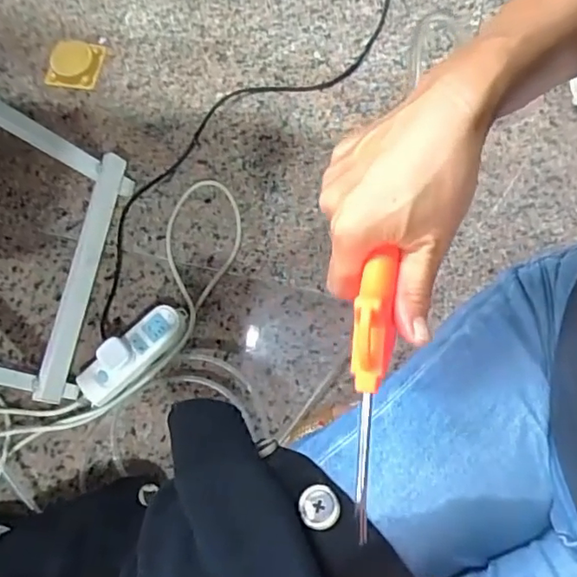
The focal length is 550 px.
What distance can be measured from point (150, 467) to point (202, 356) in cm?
16.3

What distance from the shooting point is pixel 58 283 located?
82.7 cm

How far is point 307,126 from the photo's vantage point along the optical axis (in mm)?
879

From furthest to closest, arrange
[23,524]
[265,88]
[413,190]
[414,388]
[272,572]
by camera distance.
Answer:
1. [265,88]
2. [23,524]
3. [414,388]
4. [272,572]
5. [413,190]

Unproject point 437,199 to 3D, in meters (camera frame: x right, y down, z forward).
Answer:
(0.076, -0.045, 0.279)

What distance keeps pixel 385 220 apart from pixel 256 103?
2.237 feet

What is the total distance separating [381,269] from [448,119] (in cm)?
8.1

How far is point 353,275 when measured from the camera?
305mm

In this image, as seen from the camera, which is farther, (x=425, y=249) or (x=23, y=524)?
(x=23, y=524)

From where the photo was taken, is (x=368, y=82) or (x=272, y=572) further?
(x=368, y=82)

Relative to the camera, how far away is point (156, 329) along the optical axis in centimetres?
76.0

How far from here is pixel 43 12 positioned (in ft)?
3.137

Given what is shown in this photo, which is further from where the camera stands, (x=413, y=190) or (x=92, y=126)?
(x=92, y=126)

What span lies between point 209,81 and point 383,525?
77.2 centimetres

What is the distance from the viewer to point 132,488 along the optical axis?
70.3 cm

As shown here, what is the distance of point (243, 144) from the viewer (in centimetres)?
87.5

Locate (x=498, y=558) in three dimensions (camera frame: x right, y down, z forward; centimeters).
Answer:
(15.8, 20.3, 41.3)

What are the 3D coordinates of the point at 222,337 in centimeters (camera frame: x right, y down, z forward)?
(-9.5, 7.0, 79.0)

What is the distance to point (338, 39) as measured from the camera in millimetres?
919

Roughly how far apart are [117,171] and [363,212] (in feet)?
2.008

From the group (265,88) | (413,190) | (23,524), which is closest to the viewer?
(413,190)

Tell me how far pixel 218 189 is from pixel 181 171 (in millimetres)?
68

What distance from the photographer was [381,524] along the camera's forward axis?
1.162ft
